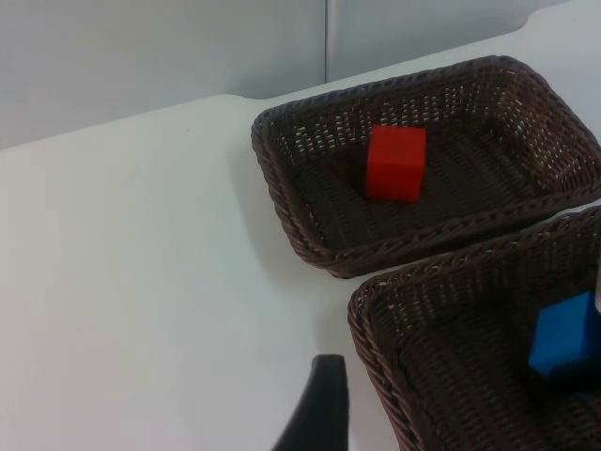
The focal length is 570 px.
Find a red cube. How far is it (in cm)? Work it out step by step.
Position in the image: (397, 147)
Endpoints: (393, 200), (398, 127)
Size in pixels = √((398 - 393)² + (200 - 127)²) = 73 px
True size ≈ 6.7 cm
Depth = focal length × true size / size in pixels = 570 × 6.7 / 73 = 52.3 cm
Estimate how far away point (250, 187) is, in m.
0.59
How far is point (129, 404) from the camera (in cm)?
45.6
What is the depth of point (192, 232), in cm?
55.4
